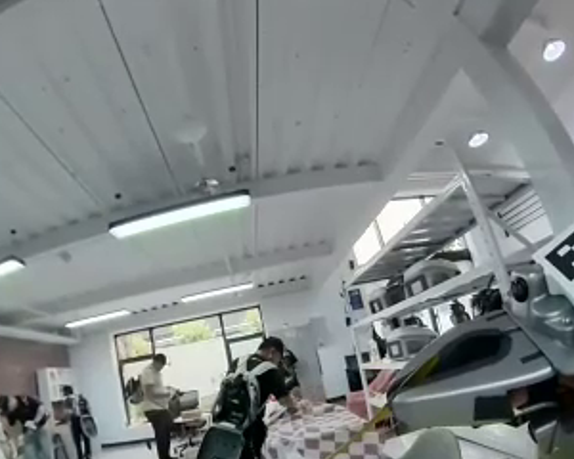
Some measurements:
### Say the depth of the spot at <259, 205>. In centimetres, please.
308.8 centimetres

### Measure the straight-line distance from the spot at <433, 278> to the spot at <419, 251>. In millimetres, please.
508 millimetres

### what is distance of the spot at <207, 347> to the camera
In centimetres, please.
435.2 centimetres

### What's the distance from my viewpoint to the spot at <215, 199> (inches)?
87.2 inches

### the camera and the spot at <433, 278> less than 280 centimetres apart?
Yep

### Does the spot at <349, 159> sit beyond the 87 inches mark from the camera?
Yep

